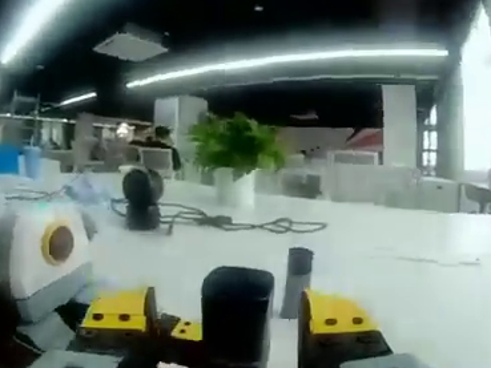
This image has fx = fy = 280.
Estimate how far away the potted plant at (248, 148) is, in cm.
92.1
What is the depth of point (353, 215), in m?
0.87
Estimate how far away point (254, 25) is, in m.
3.31
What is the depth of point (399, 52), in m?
3.19
